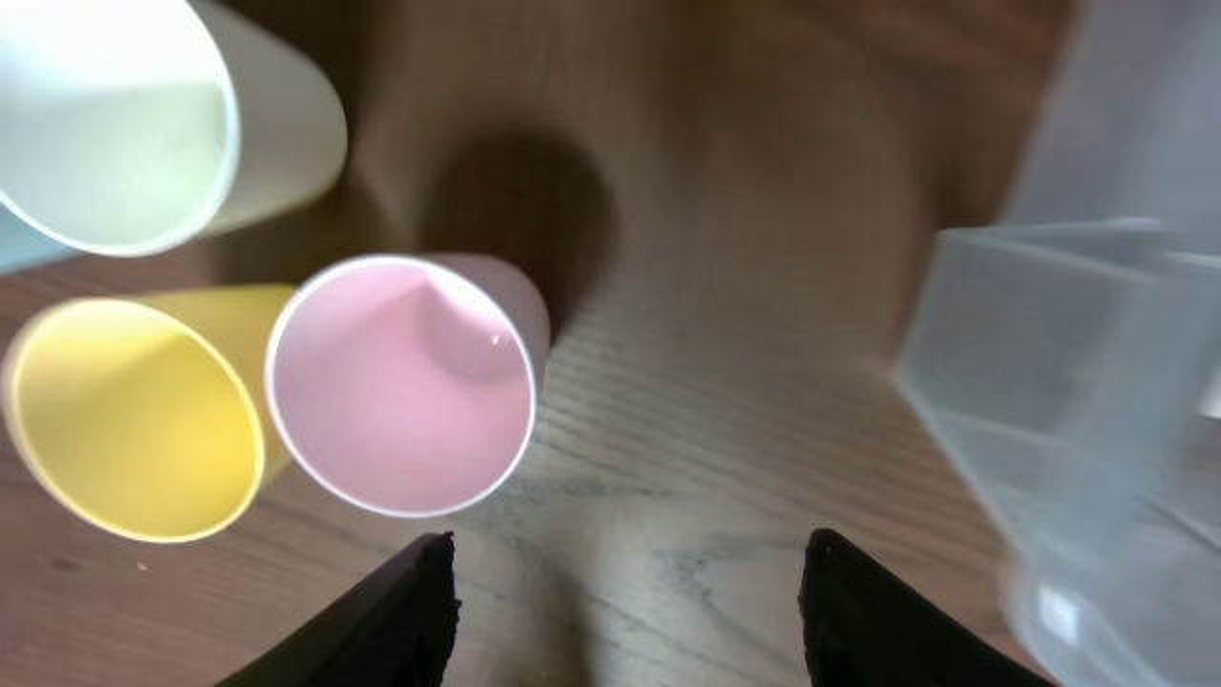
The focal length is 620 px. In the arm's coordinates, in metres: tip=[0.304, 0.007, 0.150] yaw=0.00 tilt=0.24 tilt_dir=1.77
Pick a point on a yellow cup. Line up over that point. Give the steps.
Yellow cup: pixel (142, 430)
Where the gripper would land: (631, 342)
Error right in the picture: about -0.168 m
Error up in the picture: about -0.023 m
Picture right, in the arm's axes = (cos(yaw), sin(yaw)) = (cos(0.00), sin(0.00)) = (1.000, 0.000)
Picture up, in the arm's axes = (-sin(yaw), cos(yaw)) = (0.000, 1.000)
Move = error right * picture right + error up * picture up = -0.168 * (1.000, 0.000) + (-0.023) * (0.000, 1.000) = (-0.168, -0.023) m
Target = tip + move = (0.304, 0.007) + (-0.168, -0.023) = (0.136, -0.016) m
Distance to move = sqrt((-0.168)^2 + (-0.023)^2) = 0.170 m
Lined up before moving (within 0.02 m)? 0.170 >= 0.02, so no
